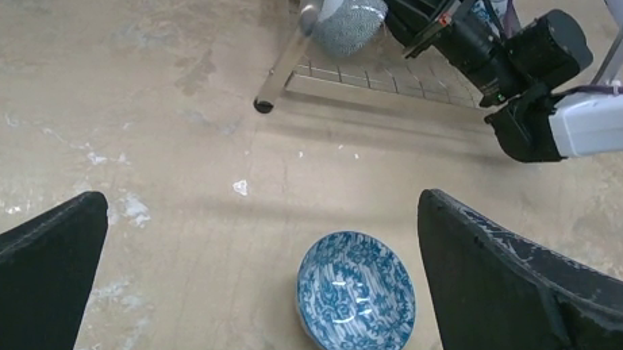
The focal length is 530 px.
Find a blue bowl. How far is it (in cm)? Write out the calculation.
Position in the image: (354, 287)
Edges: (297, 297), (414, 297)
Apparent span = 414 - 297 = 117 px
Physical span ~ 11.0 cm
Depth = focal length * physical span / apparent span = 530 * 11.0 / 117 = 49.8 cm
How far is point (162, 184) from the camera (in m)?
0.525
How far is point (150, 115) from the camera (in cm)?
56.1
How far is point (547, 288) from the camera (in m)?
0.078
